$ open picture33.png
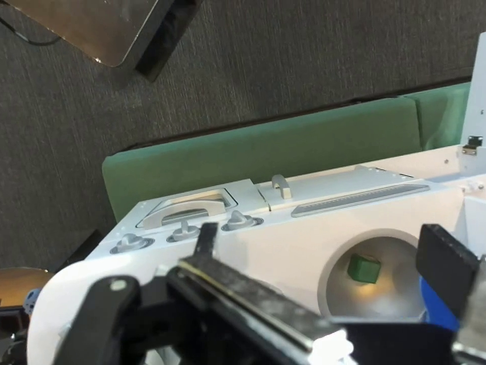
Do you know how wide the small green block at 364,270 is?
4.3cm

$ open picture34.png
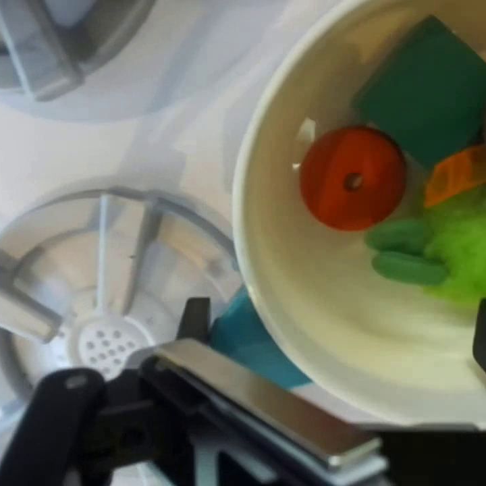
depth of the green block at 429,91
14.9cm

